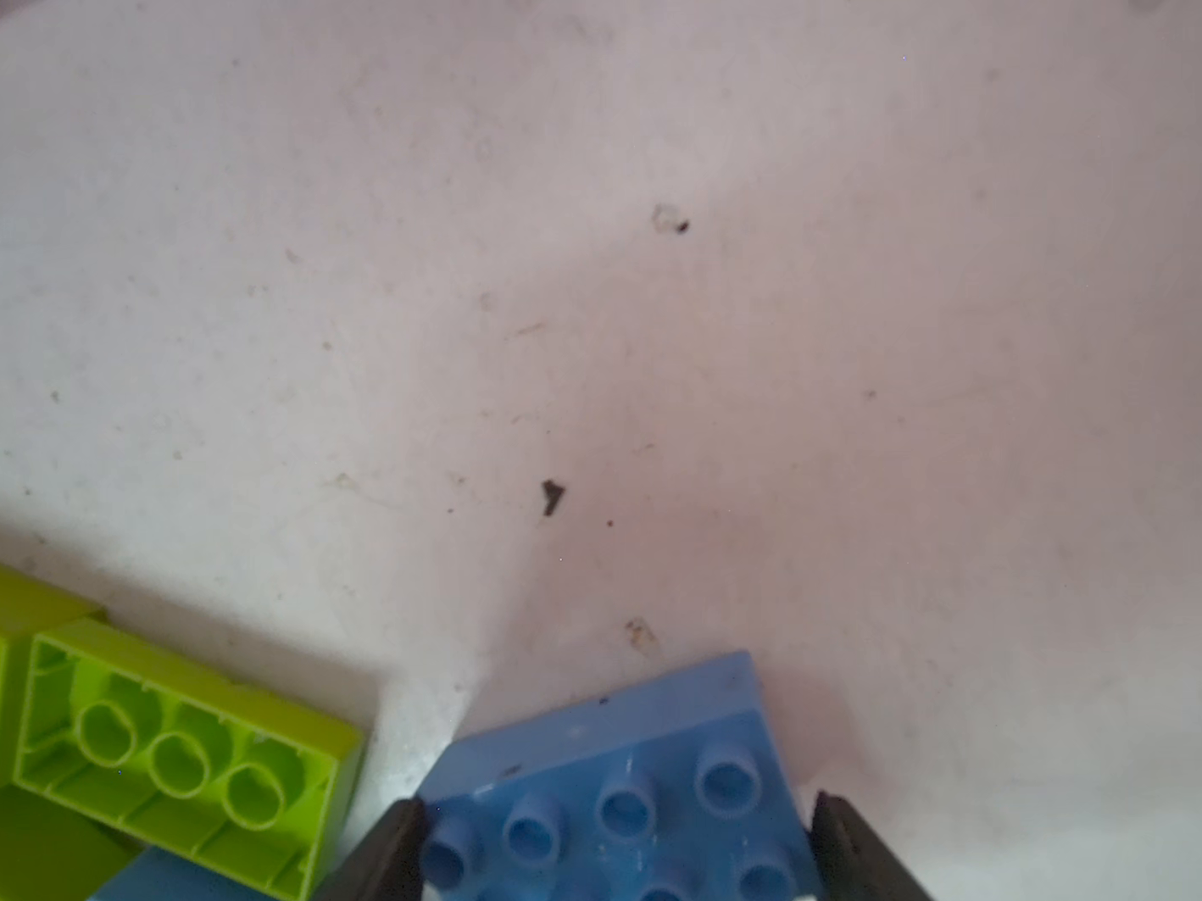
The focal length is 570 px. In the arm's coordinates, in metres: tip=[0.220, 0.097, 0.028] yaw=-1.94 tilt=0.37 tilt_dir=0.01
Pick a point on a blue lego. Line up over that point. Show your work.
Blue lego: pixel (620, 793)
Spot straight below the gripper: (602, 830)
Offset right in the image ≈ 0.004 m
Offset up in the image ≈ 0.010 m
Image right, in the arm's axes = (cos(yaw), sin(yaw)) = (cos(-1.94), sin(-1.94)) = (-0.361, -0.933)
Image up, in the arm's axes = (-sin(yaw), cos(yaw)) = (0.933, -0.361)
Move = offset right * image right + offset up * image up = 0.004 * (-0.361, -0.933) + 0.010 * (0.933, -0.361) = (0.008, -0.007) m
New position = tip + move = (0.220, 0.097) + (0.008, -0.007) = (0.228, 0.090) m
Distance to move = sqrt(0.008^2 + (-0.007)^2) = 0.011 m
Already lined up (within 0.02 m)? 0.011 < 0.02, so yes
